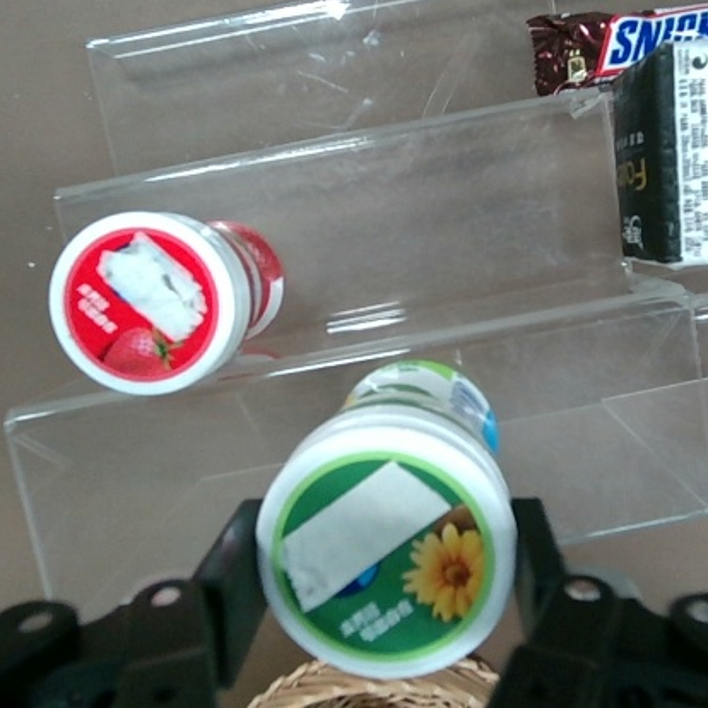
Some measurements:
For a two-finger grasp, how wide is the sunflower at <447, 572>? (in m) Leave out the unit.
0.014

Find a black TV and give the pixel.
Can't see any black TV.

